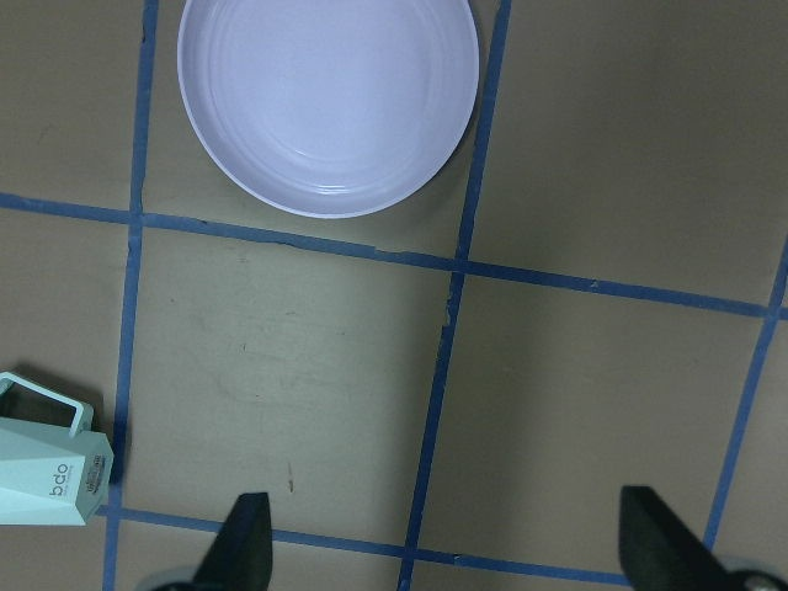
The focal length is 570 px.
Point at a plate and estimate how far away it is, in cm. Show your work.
Location: (329, 105)
Edge pixels: (186, 108), (472, 108)
Size in the image = 472 - 186 = 286 px
True size ≈ 19.3 cm
Depth = focal length · true size / size in the image = 570 · 19.3 / 286 = 38.5 cm
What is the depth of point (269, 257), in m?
0.427
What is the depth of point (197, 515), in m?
0.464
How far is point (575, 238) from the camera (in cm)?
42.4
